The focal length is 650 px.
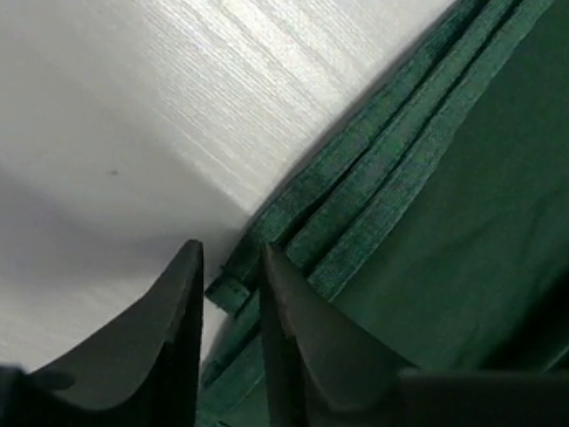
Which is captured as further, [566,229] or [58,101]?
[566,229]

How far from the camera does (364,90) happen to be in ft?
0.489

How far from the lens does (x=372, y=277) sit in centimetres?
16.9

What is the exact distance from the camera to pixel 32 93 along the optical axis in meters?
0.126

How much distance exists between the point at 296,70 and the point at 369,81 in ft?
0.059

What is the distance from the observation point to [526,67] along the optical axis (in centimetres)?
15.7

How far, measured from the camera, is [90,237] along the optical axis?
144 mm

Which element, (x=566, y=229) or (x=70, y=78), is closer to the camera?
(x=70, y=78)

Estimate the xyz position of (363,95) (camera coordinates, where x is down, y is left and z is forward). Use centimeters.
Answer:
(-2.7, -1.8, 14.9)

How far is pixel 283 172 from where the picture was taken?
152 millimetres

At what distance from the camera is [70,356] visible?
0.084 m

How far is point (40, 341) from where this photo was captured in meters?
0.151

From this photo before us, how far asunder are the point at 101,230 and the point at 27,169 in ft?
0.071

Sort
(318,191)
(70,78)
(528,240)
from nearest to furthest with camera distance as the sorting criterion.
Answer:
(70,78) → (318,191) → (528,240)

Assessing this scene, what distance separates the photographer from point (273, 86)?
0.142m

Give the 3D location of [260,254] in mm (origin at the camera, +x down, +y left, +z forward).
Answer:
(9, 6, 148)

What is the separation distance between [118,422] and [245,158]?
0.102 m

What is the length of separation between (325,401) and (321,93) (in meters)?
0.095

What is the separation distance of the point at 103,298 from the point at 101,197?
0.026 m

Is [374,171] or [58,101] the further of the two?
[374,171]

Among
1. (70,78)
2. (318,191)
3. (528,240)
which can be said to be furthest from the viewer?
(528,240)

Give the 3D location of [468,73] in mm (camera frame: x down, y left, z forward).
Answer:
(-32, -42, 151)

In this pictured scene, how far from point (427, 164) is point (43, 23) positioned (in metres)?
0.093
